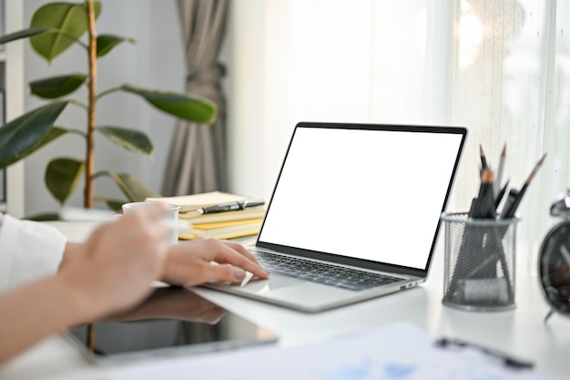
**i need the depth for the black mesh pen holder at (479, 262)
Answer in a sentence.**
The distance between the lens and the black mesh pen holder at (479, 262) is 1.341 m.

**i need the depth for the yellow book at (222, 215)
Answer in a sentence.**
The distance between the lens and the yellow book at (222, 215) is 1.819 m.

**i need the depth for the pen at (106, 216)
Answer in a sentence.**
The distance between the lens and the pen at (106, 216) is 1.341 m.

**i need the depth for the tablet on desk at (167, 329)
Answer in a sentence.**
The distance between the lens and the tablet on desk at (167, 329) is 1.246 m.

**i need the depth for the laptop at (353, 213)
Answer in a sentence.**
The distance between the lens and the laptop at (353, 213) is 1.572 m.

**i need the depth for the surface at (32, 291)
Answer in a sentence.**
The distance between the lens and the surface at (32, 291) is 1.111 m.

